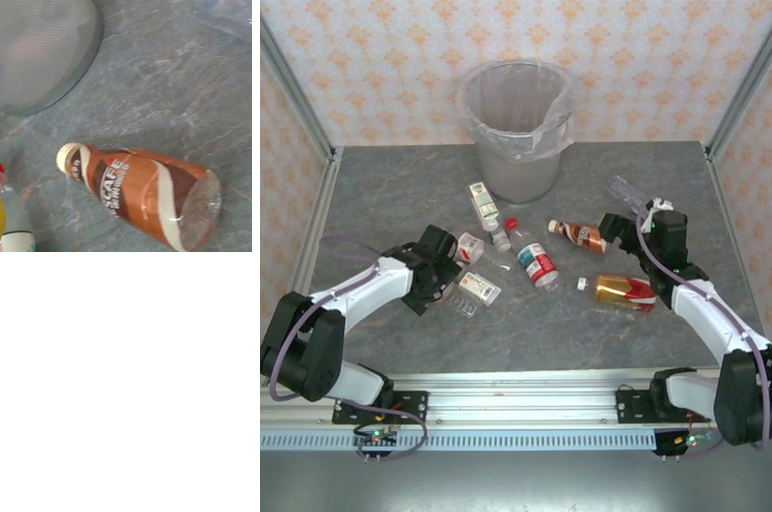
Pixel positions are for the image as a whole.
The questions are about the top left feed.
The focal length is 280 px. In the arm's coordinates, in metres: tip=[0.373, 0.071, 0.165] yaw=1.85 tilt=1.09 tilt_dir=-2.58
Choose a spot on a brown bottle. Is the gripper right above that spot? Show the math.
Brown bottle: at (144, 198)
Spot straight below the gripper: (241, 245)
Offset right in the picture ≈ -0.046 m
Offset up in the picture ≈ 0.027 m
Picture right, in the arm's axes = (cos(yaw), sin(yaw)) = (cos(1.85), sin(1.85)) = (-0.276, 0.961)
Picture up, in the arm's axes = (-sin(yaw), cos(yaw)) = (-0.961, -0.276)
Move = offset right × picture right + offset up × picture up = -0.046 × (-0.276, 0.961) + 0.027 × (-0.961, -0.276) = (-0.013, -0.052) m
Goal = tip + move = (0.373, 0.071) + (-0.013, -0.052) = (0.360, 0.019) m
Length of the move = √((-0.013)² + (-0.052)²) = 0.054 m
Lined up (within 0.02 m)? 0.054 ≥ 0.02, so no
